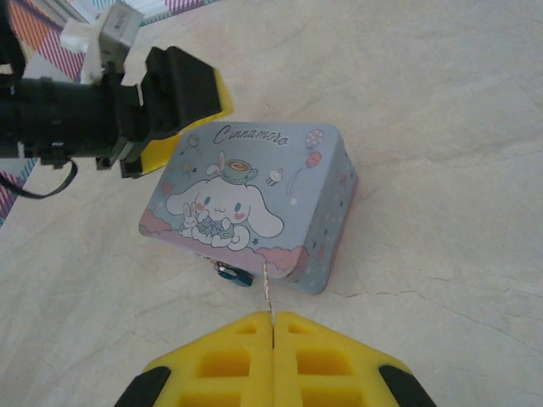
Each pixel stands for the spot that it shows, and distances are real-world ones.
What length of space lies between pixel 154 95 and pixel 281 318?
0.20m

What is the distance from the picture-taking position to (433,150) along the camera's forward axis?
0.30 m

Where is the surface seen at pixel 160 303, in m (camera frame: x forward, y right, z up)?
(0.365, -0.117, -0.109)

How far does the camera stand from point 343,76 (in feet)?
1.26

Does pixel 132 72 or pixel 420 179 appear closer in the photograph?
pixel 420 179

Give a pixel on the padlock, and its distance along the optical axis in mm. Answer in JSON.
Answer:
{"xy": [231, 274], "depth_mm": 303}

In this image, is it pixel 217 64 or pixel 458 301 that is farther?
pixel 217 64

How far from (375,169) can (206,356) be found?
27.9 centimetres

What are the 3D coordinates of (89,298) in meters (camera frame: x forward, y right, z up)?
(0.421, -0.226, -0.120)

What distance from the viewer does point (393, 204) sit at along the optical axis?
29.4cm

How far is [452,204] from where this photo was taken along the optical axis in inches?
10.66

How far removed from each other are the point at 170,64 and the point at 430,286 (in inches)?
9.99

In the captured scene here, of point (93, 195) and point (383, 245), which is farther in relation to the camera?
point (93, 195)

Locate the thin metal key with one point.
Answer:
[267,292]

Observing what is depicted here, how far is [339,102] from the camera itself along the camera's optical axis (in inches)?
14.56

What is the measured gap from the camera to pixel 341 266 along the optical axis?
292mm

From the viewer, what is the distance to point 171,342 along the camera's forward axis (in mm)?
338

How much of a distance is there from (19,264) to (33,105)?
1.402 ft

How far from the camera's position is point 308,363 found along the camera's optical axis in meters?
0.07
